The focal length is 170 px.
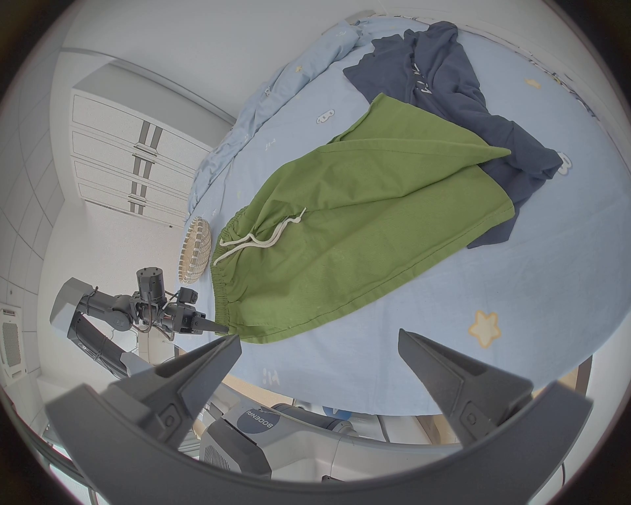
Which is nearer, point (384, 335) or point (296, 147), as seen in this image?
point (384, 335)

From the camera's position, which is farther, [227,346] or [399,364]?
[399,364]

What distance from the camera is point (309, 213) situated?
0.295 m

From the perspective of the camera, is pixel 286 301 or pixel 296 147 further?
pixel 296 147

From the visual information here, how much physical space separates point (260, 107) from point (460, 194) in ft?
2.652

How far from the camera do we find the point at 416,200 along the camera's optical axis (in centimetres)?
17.3

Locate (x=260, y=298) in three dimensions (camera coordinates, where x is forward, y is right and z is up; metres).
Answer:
(0.287, -0.095, -0.081)

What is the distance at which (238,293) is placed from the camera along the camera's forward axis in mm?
354

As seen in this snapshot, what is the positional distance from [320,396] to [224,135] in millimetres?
1877

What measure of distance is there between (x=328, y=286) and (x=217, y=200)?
0.716 meters

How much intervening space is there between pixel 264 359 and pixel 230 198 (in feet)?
1.815

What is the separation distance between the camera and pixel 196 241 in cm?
49.3

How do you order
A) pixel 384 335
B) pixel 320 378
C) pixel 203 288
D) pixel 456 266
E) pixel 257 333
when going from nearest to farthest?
pixel 456 266
pixel 384 335
pixel 320 378
pixel 257 333
pixel 203 288

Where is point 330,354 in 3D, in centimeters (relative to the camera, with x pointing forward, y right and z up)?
(21.4, 2.2, -14.2)

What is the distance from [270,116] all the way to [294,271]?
67.7 cm

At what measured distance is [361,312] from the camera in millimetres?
203

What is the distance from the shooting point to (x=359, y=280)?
20.8 centimetres

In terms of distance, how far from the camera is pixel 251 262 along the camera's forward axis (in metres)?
0.348

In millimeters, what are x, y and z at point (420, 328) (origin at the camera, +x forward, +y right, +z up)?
(156, 115, -82)

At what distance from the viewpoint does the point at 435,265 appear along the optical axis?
0.162m

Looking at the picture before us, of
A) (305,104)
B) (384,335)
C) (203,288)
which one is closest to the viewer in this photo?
(384,335)

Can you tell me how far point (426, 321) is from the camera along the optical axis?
6.08 inches

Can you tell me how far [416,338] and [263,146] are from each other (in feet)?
2.141
